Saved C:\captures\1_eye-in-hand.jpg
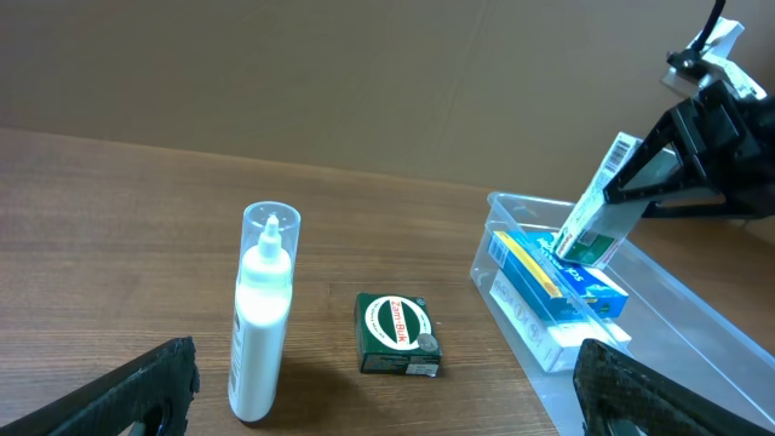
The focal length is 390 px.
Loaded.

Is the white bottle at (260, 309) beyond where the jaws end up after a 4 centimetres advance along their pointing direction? Yes
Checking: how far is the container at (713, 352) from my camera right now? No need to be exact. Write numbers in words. Thirty centimetres
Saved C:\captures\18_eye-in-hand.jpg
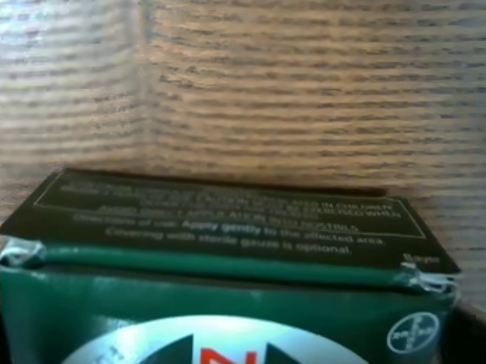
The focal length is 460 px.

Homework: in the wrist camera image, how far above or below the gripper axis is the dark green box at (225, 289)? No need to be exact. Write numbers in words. Up by three centimetres
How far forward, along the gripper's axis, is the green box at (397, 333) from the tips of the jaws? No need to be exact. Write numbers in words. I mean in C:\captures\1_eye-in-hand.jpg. Seventeen centimetres
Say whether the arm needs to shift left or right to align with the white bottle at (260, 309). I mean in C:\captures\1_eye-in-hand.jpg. Left
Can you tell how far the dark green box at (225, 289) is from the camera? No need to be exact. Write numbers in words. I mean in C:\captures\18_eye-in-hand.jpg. Six centimetres
